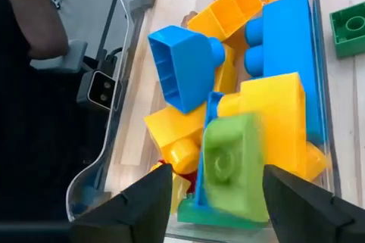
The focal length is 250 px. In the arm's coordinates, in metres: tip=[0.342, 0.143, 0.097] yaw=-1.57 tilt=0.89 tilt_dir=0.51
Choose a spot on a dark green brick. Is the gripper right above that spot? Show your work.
Dark green brick: pixel (358, 26)
Going straight down, the gripper lands at: (235, 181)
Gap right in the picture ≈ 0.081 m
Gap up in the picture ≈ 0.129 m
Picture right, in the arm's axes = (cos(yaw), sin(yaw)) = (cos(-1.57), sin(-1.57)) = (0.001, -1.000)
Picture up, in the arm's axes = (-sin(yaw), cos(yaw)) = (1.000, 0.001)
Move = gap right · picture right + gap up · picture up = 0.081 · (0.001, -1.000) + 0.129 · (1.000, 0.001) = (0.129, -0.081) m
Goal = tip + move = (0.342, 0.143) + (0.129, -0.081) = (0.471, 0.062) m
Distance to move = √(0.129² + (-0.081)²) = 0.152 m
Lined up (within 0.02 m)? 0.152 ≥ 0.02, so no
